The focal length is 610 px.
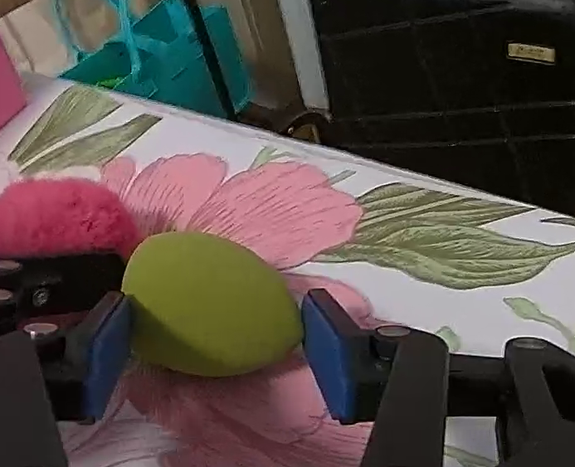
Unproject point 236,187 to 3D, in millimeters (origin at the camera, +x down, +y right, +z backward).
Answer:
(-17, -19, -226)

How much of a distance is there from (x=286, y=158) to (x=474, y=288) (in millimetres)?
90

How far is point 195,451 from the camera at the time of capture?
159 millimetres

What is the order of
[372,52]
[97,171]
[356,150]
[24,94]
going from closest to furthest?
[97,171] < [24,94] < [372,52] < [356,150]

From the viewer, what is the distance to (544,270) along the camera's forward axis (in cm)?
17.6

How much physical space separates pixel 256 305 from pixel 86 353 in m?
0.050

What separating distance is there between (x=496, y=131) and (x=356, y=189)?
0.482m

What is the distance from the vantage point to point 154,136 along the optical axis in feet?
0.848

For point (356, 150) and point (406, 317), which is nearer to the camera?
point (406, 317)

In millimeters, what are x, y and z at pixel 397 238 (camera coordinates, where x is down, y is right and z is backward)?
(2, 35, -196)

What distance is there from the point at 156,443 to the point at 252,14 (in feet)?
3.486

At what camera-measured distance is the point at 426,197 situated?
0.205 m

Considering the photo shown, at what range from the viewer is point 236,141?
245mm

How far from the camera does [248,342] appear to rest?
0.147m

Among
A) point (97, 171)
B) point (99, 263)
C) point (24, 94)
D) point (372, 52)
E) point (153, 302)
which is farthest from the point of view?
point (372, 52)

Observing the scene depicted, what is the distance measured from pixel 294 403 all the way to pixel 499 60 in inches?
20.41

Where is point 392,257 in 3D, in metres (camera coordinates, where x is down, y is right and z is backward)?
(0.008, 0.033, -0.191)

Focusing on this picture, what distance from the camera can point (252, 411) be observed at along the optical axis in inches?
6.50

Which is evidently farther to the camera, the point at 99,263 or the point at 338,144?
the point at 338,144

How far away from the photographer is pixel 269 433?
0.523 ft

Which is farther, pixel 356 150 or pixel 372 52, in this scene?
pixel 356 150

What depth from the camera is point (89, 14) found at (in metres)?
1.015

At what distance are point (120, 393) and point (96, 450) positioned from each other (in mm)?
20
